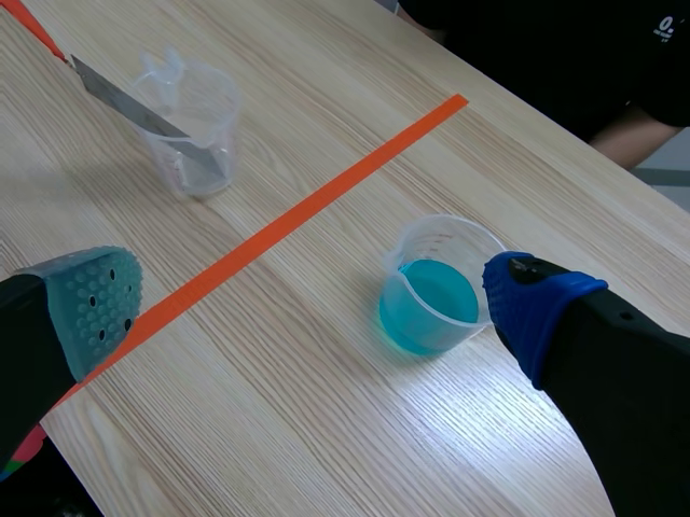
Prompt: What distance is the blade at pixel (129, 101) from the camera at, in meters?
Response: ~0.338 m.

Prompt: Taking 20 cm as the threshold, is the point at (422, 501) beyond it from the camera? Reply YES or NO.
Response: YES.

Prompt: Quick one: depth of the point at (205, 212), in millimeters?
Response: ~398 mm.

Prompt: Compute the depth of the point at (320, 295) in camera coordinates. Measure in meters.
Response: ~0.373 m.

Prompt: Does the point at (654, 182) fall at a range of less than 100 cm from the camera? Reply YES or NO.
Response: NO.

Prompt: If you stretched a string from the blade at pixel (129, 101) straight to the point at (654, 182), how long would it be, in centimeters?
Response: ~177.2 cm.

